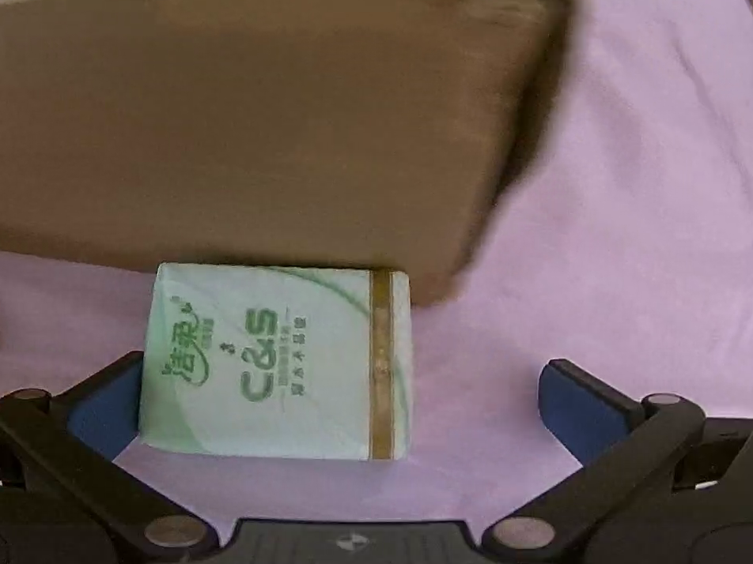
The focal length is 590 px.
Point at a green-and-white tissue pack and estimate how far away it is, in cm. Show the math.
Position in the image: (281, 363)
Edges: (144, 359), (412, 365)
Apparent size = √((412 − 144)² + (365 − 359)²) = 268 px
True size ≈ 5.8 cm
Depth = focal length × true size ÷ apparent size = 590 × 5.8 ÷ 268 = 12.8 cm
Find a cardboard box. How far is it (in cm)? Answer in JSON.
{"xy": [150, 126], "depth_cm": 9.9}
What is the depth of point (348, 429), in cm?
11.5
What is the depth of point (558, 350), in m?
0.154
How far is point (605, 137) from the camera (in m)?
0.196
